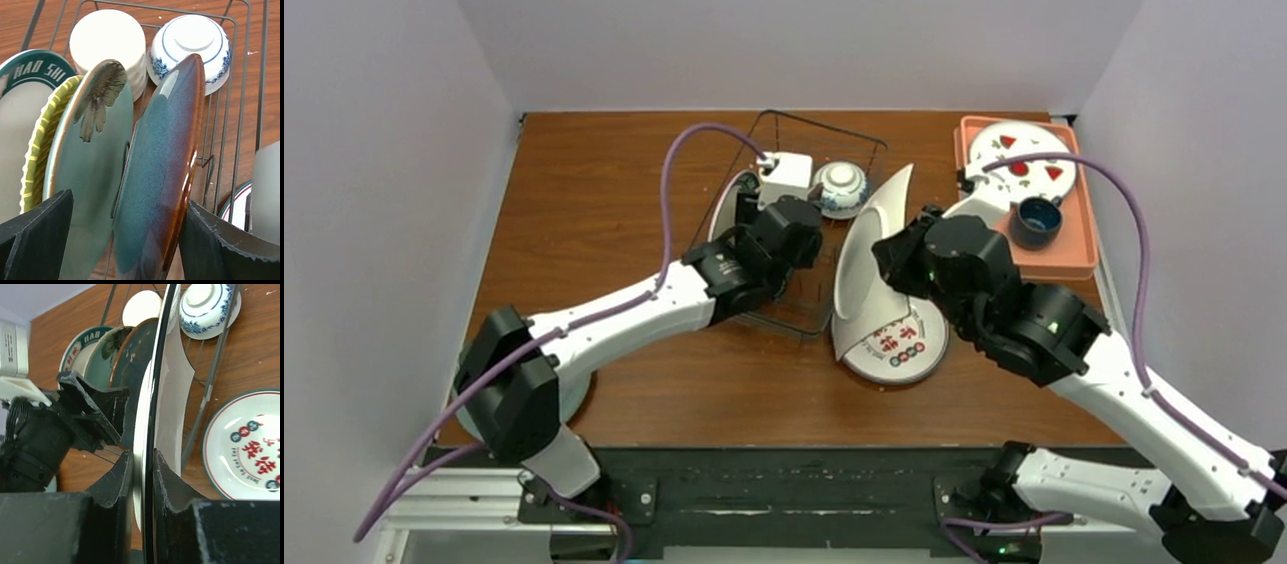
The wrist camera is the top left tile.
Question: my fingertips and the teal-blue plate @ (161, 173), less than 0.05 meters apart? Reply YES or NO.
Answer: YES.

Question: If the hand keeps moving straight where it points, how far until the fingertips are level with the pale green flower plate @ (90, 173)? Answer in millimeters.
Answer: 56 millimeters.

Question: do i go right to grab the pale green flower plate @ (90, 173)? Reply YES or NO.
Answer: NO.

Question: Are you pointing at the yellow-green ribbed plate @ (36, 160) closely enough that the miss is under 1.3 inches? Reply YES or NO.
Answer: NO.

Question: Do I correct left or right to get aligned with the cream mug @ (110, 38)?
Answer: Left.

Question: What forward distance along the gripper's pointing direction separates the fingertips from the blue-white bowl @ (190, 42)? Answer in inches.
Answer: 8.5 inches.

